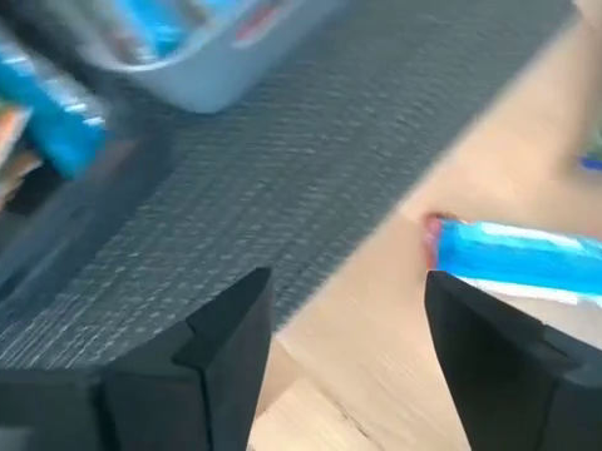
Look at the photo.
Between the blue bar seen at (554, 266) and pixel (216, 176), which is nearer the lens? -> The blue bar seen at (554, 266).
At what distance from the camera does pixel (49, 420) appear? Answer in centimetres. -> 3.5 cm.
From where the camera is, is pixel (488, 399) the more distant one compared to pixel (348, 74)? -> No.
Where along the depth axis is pixel (533, 135), counting from the camera? Answer in centimetres. -> 20.2 cm.
How far into the scene is pixel (356, 315), counting from the camera? Answer in centimetres. -> 20.4 cm.
